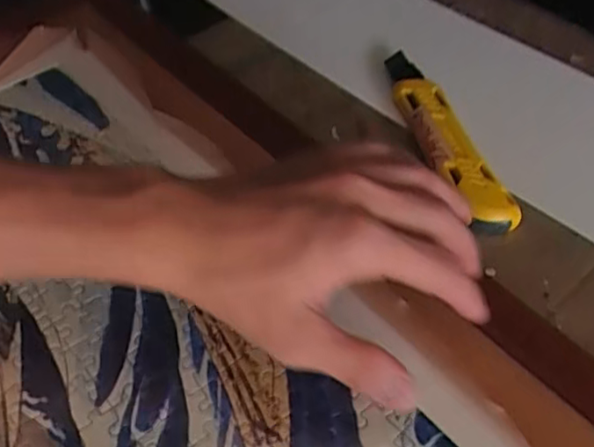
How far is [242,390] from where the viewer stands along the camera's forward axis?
0.987 feet

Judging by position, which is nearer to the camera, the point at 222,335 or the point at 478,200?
the point at 222,335

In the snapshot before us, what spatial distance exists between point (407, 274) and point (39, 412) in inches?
7.08

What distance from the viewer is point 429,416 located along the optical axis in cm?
28.6

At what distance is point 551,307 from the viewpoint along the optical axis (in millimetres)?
340

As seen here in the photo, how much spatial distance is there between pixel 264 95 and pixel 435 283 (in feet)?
0.846

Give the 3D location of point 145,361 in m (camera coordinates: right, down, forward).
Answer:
(-0.074, 0.067, 0.310)

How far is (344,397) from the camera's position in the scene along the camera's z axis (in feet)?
0.973

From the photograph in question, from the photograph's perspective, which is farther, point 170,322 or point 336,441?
point 170,322

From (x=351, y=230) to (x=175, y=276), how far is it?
0.226ft

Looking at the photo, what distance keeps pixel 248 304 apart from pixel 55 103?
257 mm

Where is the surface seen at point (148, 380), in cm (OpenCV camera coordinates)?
(-7.1, 7.5, 30.3)

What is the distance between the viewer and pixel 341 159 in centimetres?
28.0

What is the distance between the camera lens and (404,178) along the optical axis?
279mm

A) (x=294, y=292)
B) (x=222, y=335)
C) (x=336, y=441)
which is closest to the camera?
(x=294, y=292)

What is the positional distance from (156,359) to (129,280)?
0.074m

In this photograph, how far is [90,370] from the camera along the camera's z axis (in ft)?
0.996

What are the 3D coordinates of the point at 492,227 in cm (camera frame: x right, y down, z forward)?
(11.5, 0.2, 37.3)

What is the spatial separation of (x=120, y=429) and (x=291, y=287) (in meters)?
0.113

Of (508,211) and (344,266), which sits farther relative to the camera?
(508,211)

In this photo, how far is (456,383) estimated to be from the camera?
29.1 centimetres

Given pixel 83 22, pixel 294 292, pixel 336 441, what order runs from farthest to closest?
pixel 83 22 → pixel 336 441 → pixel 294 292

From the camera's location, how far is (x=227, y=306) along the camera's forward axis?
0.243m
